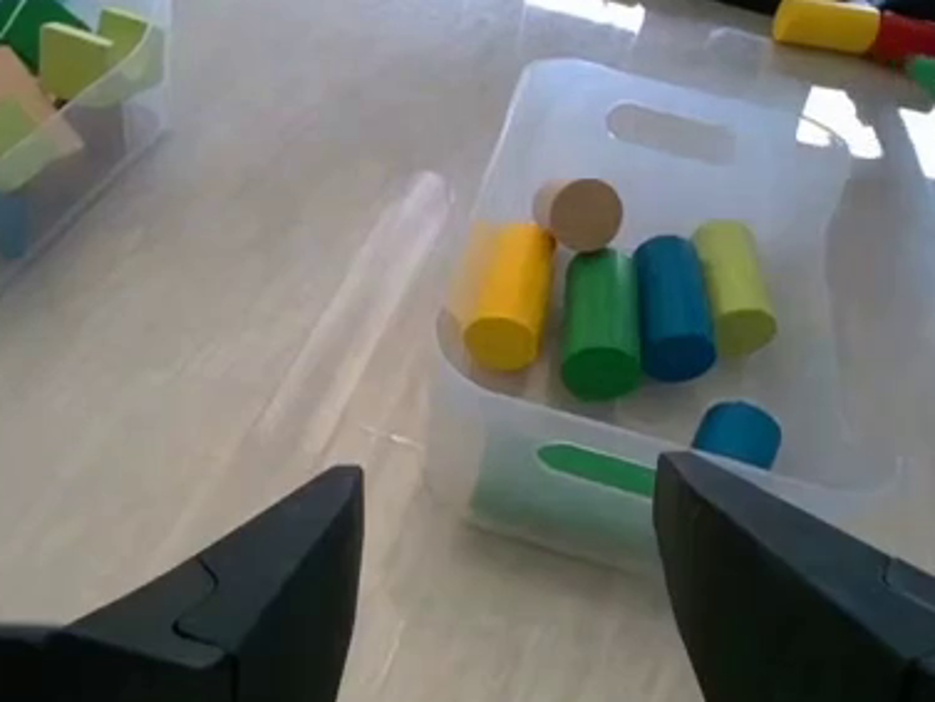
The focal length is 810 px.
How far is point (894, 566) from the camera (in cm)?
7.2
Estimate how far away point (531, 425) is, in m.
0.230
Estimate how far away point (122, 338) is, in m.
0.323
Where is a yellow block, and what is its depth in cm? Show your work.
Location: (822, 23)
Endpoints: (777, 15), (875, 31)
Size in pixels = sqrt((875 - 777)^2 + (31 - 15)^2) = 99 px
Real size: about 6.6 cm
Depth = focal length * real size / size in pixels = 810 * 6.6 / 99 = 54.0 cm
